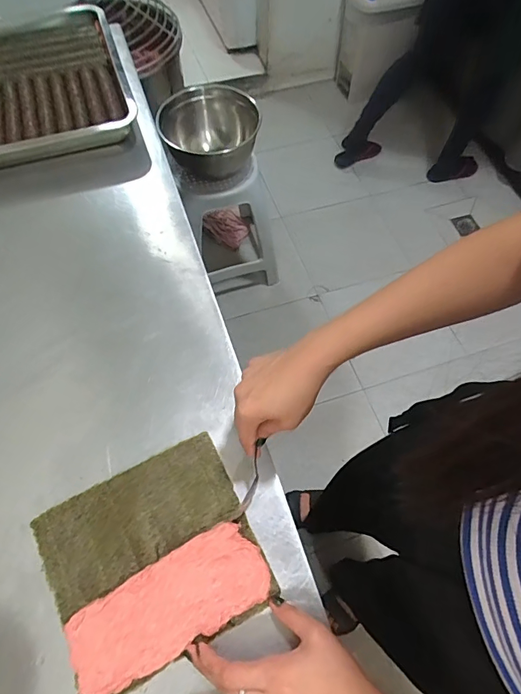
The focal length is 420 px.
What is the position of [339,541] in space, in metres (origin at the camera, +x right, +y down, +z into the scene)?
(0.217, 0.532, 1.137)

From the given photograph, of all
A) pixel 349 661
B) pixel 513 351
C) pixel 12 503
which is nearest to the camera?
pixel 349 661

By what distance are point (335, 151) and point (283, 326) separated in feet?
2.92

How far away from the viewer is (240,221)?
1662mm

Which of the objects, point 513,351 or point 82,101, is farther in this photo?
point 513,351

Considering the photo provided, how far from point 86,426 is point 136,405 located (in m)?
0.06

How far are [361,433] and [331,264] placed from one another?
710 mm

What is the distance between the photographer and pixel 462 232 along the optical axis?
1674mm

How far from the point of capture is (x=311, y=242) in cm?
169.8

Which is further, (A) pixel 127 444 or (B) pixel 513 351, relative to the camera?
(B) pixel 513 351

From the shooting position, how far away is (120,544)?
0.43 metres

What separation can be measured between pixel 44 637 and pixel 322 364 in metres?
0.37

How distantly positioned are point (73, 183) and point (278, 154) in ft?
3.80

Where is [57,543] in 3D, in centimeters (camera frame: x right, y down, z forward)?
(-20.9, 20.3, 42.8)

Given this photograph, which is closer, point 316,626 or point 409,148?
point 316,626

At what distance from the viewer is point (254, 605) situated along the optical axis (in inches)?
15.75

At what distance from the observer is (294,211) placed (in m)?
1.72

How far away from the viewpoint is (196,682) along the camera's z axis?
14.78 inches

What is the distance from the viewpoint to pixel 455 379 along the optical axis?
127.9 centimetres

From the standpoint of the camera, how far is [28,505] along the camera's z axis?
0.45 meters

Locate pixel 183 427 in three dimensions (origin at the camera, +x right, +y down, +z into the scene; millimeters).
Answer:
(-91, 97, 495)

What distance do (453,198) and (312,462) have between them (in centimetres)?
125.0

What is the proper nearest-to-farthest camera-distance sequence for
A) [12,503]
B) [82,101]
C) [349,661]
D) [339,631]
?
[349,661] < [12,503] < [82,101] < [339,631]
